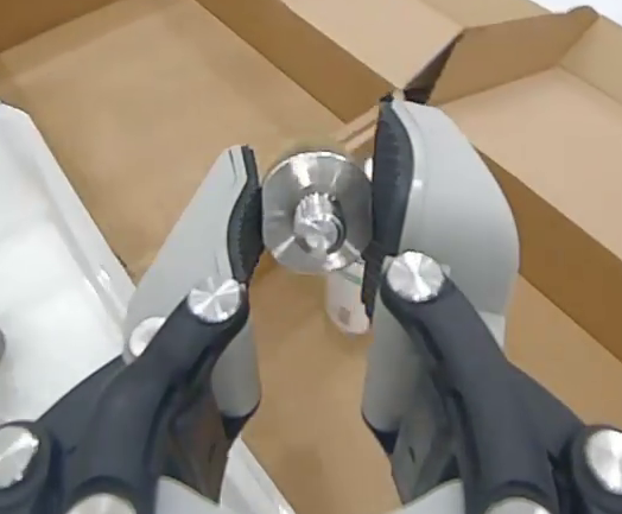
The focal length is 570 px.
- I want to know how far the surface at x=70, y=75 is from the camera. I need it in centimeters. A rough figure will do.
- The surface at x=70, y=75 sits about 46 cm away.
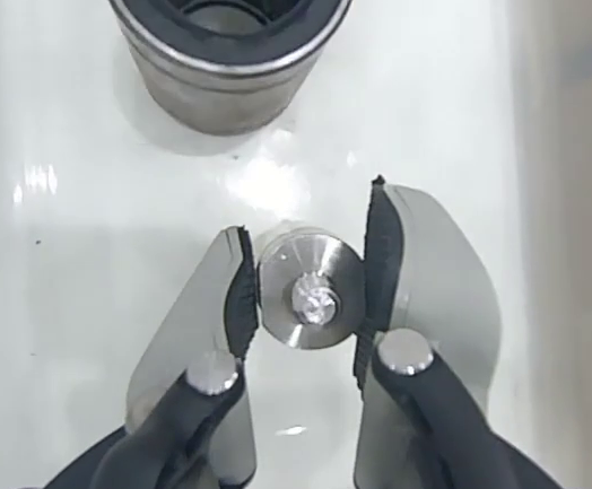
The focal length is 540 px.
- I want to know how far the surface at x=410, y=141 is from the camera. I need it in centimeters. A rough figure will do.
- The surface at x=410, y=141 sits about 18 cm away.
